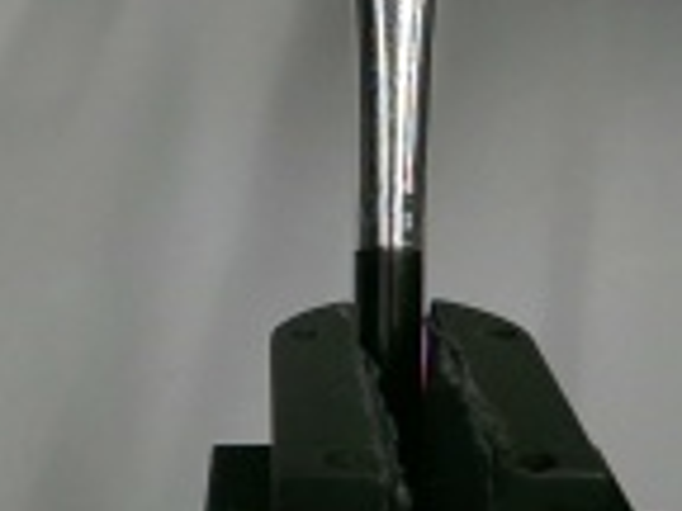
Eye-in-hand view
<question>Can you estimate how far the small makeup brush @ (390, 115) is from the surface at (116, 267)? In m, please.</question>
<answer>about 0.14 meters</answer>
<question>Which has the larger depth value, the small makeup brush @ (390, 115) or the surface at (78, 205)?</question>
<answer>the surface at (78, 205)</answer>
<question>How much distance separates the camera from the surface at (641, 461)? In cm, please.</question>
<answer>about 22 centimeters</answer>
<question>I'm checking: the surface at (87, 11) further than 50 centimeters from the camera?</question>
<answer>no</answer>
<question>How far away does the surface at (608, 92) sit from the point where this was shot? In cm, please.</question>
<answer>about 27 centimeters</answer>
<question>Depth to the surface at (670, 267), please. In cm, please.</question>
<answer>about 24 centimeters</answer>
